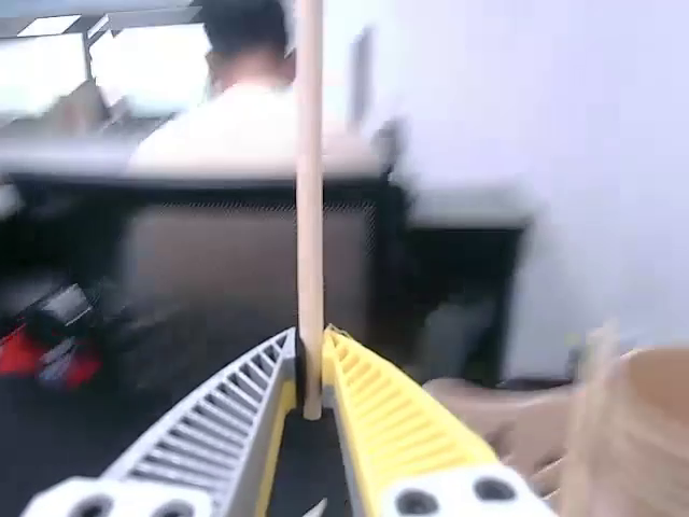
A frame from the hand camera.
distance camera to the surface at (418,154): 1.89 m
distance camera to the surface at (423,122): 1.85 m
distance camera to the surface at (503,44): 1.70 m
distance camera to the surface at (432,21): 1.75 m
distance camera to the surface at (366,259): 0.51 m
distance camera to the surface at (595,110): 1.59 m
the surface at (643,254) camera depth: 1.45 m
